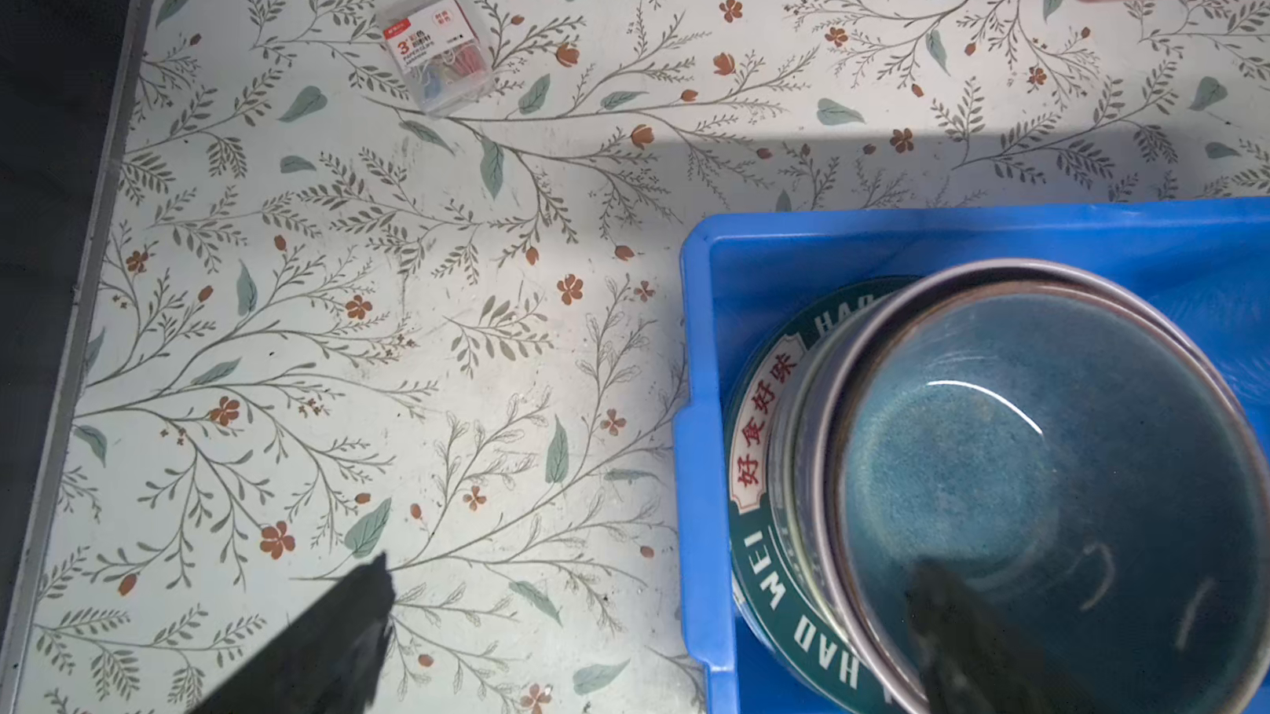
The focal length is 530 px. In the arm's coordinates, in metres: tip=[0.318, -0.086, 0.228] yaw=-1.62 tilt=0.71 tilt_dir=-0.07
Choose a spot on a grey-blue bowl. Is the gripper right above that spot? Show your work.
Grey-blue bowl: pixel (1032, 441)
Spot straight below the gripper: (632, 482)
Gap right in the picture ~ 0.170 m
Gap up in the picture ~ 0.021 m
Picture right, in the arm's axes = (cos(yaw), sin(yaw)) = (cos(-1.62), sin(-1.62)) = (-0.049, -0.999)
Picture up, in the arm's axes = (-sin(yaw), cos(yaw)) = (0.999, -0.049)
Move = gap right * picture right + gap up * picture up = 0.170 * (-0.049, -0.999) + 0.021 * (0.999, -0.049) = (0.013, -0.171) m
Target = tip + move = (0.318, -0.086) + (0.013, -0.171) = (0.331, -0.257) m
Distance to move = sqrt(0.013**2 + (-0.171)**2) = 0.171 m
Lined up (within 0.02 m)? 0.171 >= 0.02, so no
